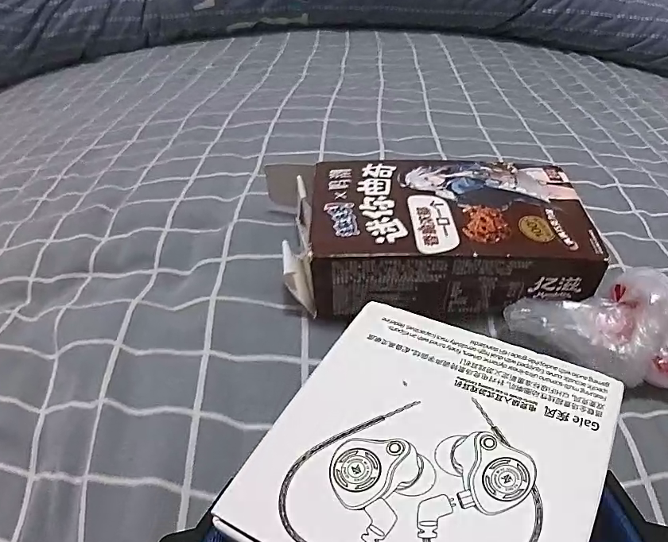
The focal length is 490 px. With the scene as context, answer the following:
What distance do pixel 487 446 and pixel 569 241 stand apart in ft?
0.555

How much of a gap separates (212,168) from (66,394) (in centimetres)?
22.7

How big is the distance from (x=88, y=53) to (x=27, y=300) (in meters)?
0.736

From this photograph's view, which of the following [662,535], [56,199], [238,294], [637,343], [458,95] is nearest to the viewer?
[662,535]

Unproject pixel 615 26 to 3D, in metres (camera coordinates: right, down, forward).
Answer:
(0.483, -0.482, 0.715)

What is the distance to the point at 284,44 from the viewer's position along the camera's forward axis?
0.743m

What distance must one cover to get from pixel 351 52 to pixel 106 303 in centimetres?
57.3

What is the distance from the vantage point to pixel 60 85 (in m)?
0.713

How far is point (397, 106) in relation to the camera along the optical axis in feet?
1.640

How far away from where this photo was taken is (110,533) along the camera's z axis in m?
0.157

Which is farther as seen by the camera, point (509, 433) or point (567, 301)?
point (567, 301)

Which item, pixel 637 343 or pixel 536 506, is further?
pixel 637 343

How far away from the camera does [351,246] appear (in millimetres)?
224

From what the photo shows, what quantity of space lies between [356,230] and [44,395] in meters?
0.181

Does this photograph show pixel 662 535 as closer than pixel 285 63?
Yes

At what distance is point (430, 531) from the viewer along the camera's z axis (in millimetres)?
78

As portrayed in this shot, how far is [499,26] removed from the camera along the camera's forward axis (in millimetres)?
773

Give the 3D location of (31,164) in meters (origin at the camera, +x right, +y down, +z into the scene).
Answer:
(-0.331, -0.129, 0.451)

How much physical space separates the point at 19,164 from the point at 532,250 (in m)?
0.524

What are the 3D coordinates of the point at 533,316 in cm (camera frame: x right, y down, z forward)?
(9.6, 2.0, 22.2)

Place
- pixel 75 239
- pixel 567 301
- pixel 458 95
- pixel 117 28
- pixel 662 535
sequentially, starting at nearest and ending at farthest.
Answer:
pixel 662 535 → pixel 567 301 → pixel 75 239 → pixel 458 95 → pixel 117 28

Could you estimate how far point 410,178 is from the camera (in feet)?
0.873

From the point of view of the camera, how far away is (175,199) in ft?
1.149
